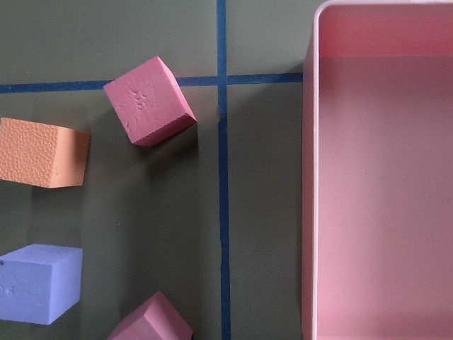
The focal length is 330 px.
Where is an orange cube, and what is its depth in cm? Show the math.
Position in the image: (42, 152)
Endpoints: (36, 185), (46, 124)
Apparent span = sqrt((46 - 36)**2 + (185 - 124)**2) = 62 px
True span ~ 5.9 cm
Distance from the camera = focal length * true span / apparent span = 330 * 5.9 / 62 = 31.4 cm
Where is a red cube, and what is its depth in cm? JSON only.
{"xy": [148, 100], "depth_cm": 30.7}
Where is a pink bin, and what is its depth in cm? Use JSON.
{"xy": [382, 178], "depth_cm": 34.7}
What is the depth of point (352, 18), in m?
0.272
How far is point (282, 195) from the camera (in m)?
0.356
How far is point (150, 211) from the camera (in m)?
0.366
